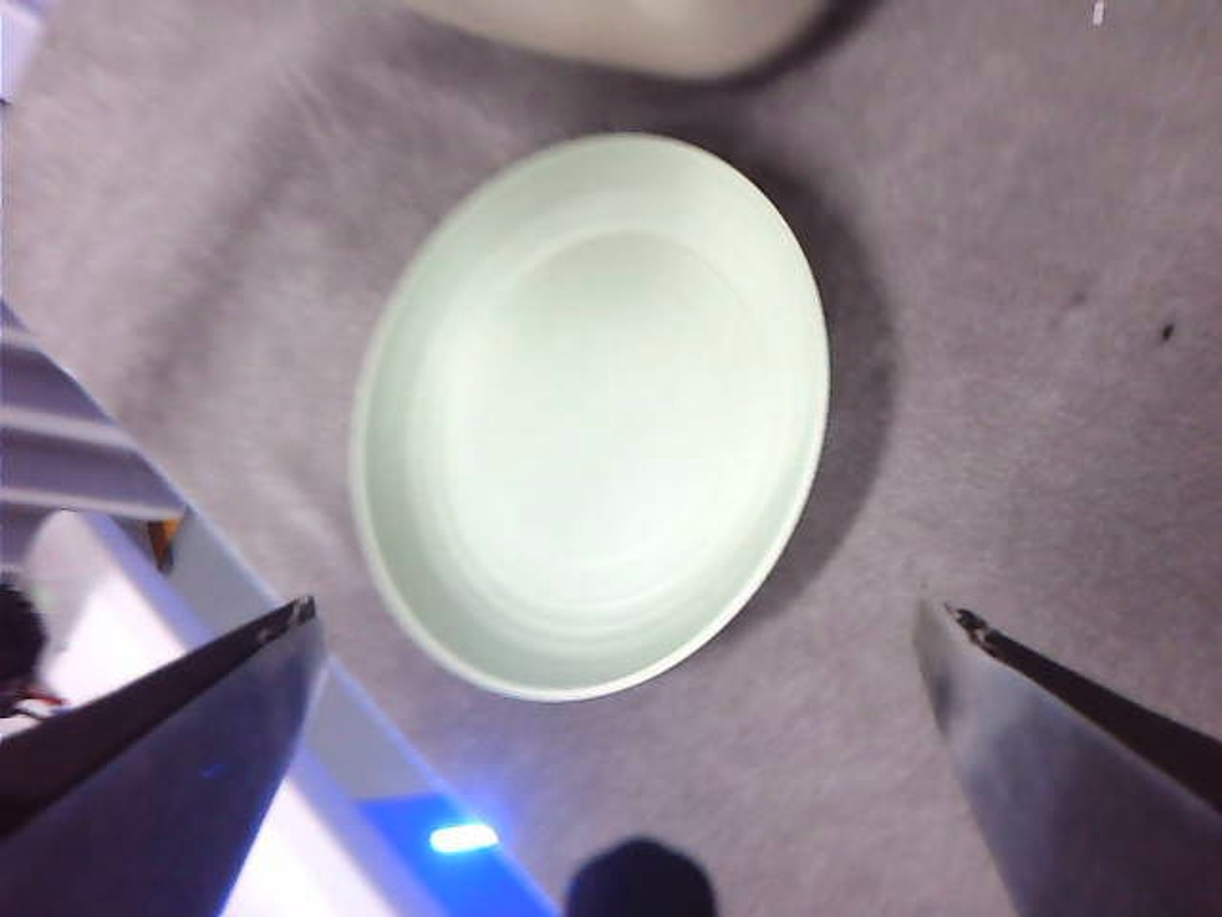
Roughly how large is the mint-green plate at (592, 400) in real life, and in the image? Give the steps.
Real span ≈ 19.7 cm
Edge pixels: (516, 694), (664, 138)
Span in pixels = √((664 − 516)² + (694 − 138)²) = 575 px
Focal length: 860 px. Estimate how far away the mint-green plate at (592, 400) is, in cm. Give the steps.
Distance = focal length × real span / span in pixels = 860 × 19.7 / 575 = 29.5 cm
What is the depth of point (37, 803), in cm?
6.5
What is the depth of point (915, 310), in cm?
26.6
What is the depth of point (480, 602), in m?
0.328
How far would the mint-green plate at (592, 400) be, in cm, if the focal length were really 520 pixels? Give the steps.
Distance = focal length × real span / span in pixels = 520 × 19.7 / 575 = 17.8 cm
